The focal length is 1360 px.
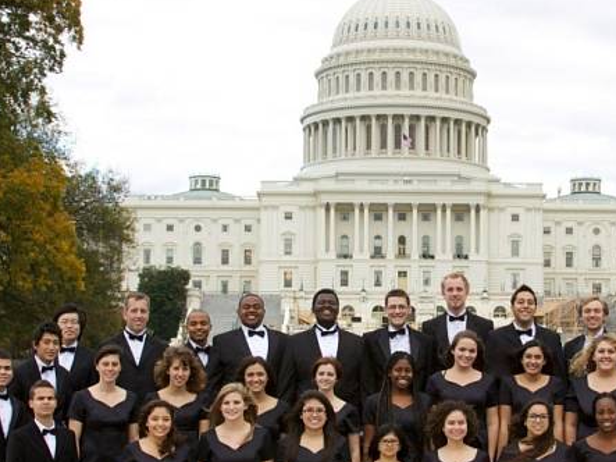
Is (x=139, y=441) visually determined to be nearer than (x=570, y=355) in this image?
Yes

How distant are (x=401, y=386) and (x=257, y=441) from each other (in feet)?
3.96

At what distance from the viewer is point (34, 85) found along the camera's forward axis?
30594 millimetres

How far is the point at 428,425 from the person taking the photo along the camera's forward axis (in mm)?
9815

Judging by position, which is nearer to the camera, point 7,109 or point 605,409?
point 605,409

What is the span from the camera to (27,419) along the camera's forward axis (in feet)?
34.2

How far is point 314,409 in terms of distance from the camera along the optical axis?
985cm

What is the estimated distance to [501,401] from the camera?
10488mm

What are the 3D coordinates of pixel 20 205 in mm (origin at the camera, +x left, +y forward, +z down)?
(5955, 28691, -522)

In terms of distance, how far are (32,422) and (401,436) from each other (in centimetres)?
269

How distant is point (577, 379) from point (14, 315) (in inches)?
890

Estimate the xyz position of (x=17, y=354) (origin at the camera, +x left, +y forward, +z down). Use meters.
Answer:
(9.13, 43.32, 3.88)

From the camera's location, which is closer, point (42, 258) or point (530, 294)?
point (530, 294)

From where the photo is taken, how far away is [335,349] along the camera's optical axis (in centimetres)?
1173

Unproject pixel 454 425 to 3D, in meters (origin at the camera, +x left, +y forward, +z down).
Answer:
(-1.04, 9.60, 1.38)

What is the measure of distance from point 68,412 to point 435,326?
3417mm

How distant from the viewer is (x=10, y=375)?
10548 millimetres

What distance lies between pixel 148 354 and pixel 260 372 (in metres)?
1.89

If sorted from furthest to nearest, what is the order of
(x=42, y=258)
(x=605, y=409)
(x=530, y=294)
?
(x=42, y=258) → (x=530, y=294) → (x=605, y=409)

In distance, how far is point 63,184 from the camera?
2971 centimetres

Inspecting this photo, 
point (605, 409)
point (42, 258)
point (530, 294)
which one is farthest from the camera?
point (42, 258)

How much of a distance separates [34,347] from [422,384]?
129 inches

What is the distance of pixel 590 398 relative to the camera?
10271 millimetres
